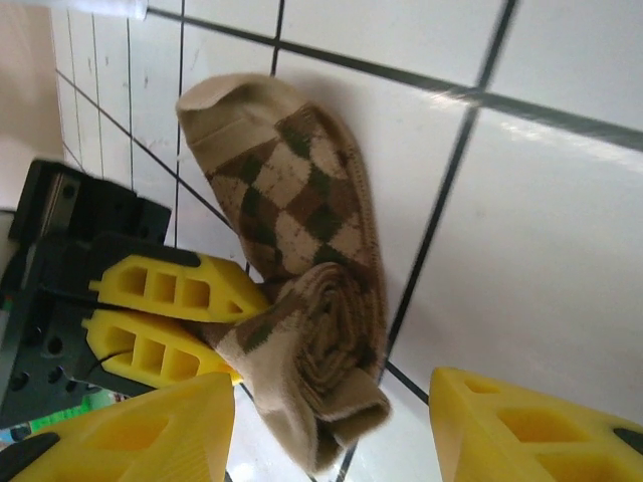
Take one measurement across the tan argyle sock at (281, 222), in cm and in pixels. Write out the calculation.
Real size ≈ 13.0 cm
Edges: (274, 78), (294, 460)
Size in the image = sqrt((294 - 274)^2 + (460 - 78)^2) = 383 px
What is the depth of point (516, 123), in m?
0.103
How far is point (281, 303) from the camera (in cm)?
13.2
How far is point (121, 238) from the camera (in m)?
0.149
